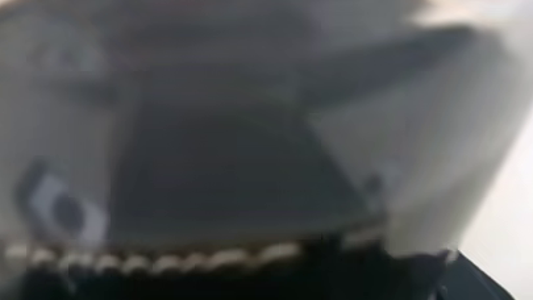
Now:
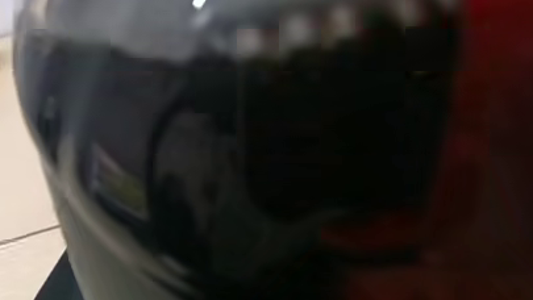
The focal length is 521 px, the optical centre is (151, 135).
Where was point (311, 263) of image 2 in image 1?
on the gripper
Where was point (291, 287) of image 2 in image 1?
on the gripper
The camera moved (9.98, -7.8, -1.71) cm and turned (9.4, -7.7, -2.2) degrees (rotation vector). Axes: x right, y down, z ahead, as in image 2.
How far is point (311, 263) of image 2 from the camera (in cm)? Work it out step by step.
Match in image 1: it moves with the camera, so can't triangulate
Depth ≈ 8.2 cm
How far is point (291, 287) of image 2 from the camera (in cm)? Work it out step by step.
Match in image 1: it moves with the camera, so can't triangulate
Depth ≈ 7.9 cm
